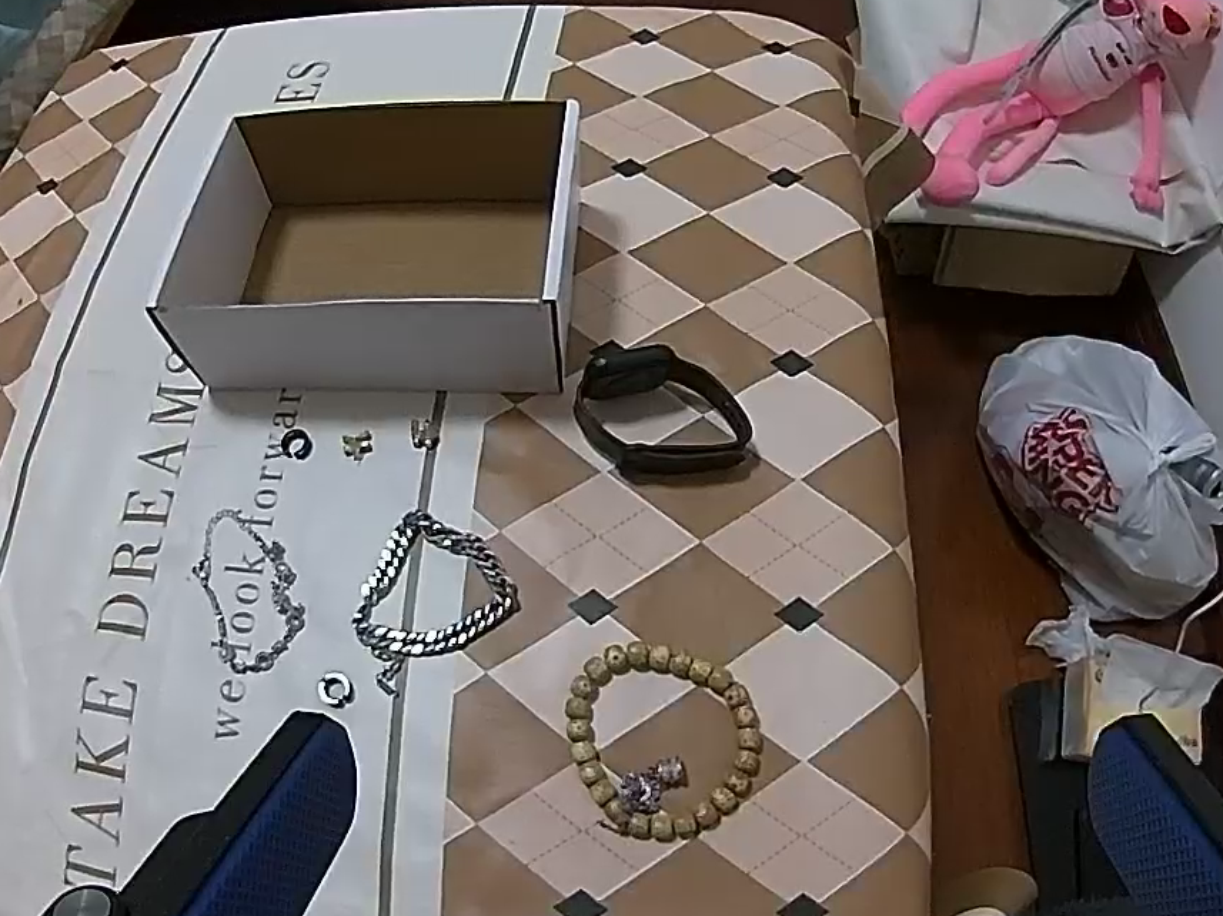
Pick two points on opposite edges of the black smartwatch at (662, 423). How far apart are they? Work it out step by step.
Physical span ≈ 5.5 cm
Opposite edges: (662, 345), (662, 475)
Span in pixels = 475 - 345 = 130 px
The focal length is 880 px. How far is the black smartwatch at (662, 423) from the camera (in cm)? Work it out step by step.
Distance from the camera = focal length × physical span / span in pixels = 880 × 5.5 / 130 = 37.2 cm
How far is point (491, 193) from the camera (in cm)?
43.1
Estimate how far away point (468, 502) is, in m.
0.367
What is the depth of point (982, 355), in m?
0.964
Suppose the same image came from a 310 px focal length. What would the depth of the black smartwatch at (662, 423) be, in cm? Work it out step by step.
Distance from the camera = focal length × physical span / span in pixels = 310 × 5.5 / 130 = 13.1 cm
